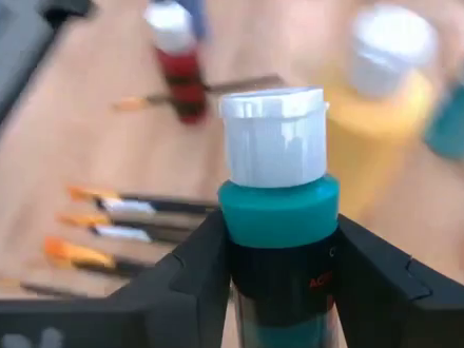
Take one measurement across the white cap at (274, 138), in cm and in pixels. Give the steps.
Actual span ~ 2.5 cm
Opposite edges: (224, 143), (325, 134)
Span in pixels = sqrt((325 - 224)**2 + (143 - 134)**2) = 101 px
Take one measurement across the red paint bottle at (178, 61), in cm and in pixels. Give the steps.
Actual span ~ 2.8 cm
Opposite edges: (160, 67), (197, 56)
Span in pixels = sqrt((197 - 160)**2 + (67 - 56)**2) = 39 px
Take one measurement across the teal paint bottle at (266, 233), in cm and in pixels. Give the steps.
Actual span ~ 2.7 cm
Opposite edges: (229, 233), (334, 233)
Span in pixels = 334 - 229 = 105 px
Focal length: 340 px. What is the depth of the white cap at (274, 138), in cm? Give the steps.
Depth = focal length * actual span / span in pixels = 340 * 2.5 / 101 = 8.4 cm
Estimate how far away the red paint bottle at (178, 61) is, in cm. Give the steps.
Depth = focal length * actual span / span in pixels = 340 * 2.8 / 39 = 24.4 cm
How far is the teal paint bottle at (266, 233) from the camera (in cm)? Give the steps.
Depth = focal length * actual span / span in pixels = 340 * 2.7 / 105 = 8.7 cm
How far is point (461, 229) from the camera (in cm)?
25.8
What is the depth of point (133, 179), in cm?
28.6
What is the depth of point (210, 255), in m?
0.07
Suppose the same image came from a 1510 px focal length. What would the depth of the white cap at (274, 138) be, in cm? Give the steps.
Depth = focal length * actual span / span in pixels = 1510 * 2.5 / 101 = 37.4 cm
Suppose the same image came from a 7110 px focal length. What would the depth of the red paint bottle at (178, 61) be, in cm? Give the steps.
Depth = focal length * actual span / span in pixels = 7110 * 2.8 / 39 = 510.5 cm
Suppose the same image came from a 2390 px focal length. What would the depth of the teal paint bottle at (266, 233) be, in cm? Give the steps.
Depth = focal length * actual span / span in pixels = 2390 * 2.7 / 105 = 61.5 cm
